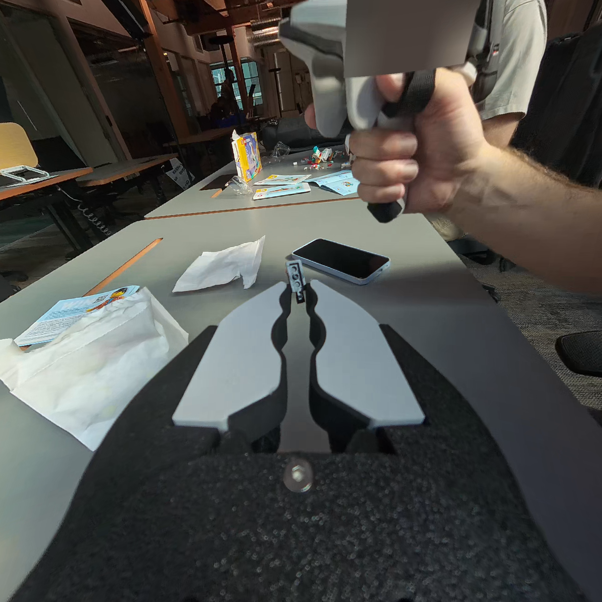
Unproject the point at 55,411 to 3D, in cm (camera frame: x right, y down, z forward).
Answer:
(-18.2, 8.2, 18.7)

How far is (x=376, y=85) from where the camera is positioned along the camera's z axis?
0.16 m

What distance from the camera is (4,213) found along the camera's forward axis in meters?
1.37

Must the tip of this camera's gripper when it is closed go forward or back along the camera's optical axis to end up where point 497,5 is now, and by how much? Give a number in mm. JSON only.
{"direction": "forward", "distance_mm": 38}

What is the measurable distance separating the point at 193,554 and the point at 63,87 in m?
6.29

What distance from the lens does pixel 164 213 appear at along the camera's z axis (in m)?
0.77

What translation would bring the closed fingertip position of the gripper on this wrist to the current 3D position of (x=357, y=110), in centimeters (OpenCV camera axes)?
(3.7, -11.4, 1.9)

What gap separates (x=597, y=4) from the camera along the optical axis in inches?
137.40

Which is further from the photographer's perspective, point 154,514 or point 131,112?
point 131,112

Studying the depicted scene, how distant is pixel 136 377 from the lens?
0.23m

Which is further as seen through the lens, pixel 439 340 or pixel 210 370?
pixel 439 340

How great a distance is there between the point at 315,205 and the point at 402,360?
24.56 inches

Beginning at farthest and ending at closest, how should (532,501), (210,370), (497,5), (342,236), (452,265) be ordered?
(342,236)
(452,265)
(497,5)
(532,501)
(210,370)

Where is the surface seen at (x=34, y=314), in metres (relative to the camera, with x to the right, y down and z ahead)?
(-0.414, 0.022, 0.392)

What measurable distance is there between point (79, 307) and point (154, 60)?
5430 millimetres

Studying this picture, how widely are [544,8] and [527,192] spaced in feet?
2.66

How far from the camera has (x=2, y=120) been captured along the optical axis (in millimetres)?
1426

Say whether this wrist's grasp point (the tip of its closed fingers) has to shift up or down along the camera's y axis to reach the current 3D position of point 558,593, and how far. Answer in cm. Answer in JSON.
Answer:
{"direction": "down", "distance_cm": 5.5}

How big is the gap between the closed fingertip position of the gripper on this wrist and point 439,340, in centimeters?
18.5

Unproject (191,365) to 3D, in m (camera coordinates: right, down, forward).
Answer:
(-0.034, 0.020, 0.079)

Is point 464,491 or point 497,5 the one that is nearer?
point 464,491

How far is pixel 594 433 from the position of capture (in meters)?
0.17

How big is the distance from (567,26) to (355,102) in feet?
21.54

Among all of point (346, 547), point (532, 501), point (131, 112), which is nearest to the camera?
point (346, 547)

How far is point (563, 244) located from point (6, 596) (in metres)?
0.47

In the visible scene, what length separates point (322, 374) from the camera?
0.248ft

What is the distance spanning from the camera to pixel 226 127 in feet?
16.25
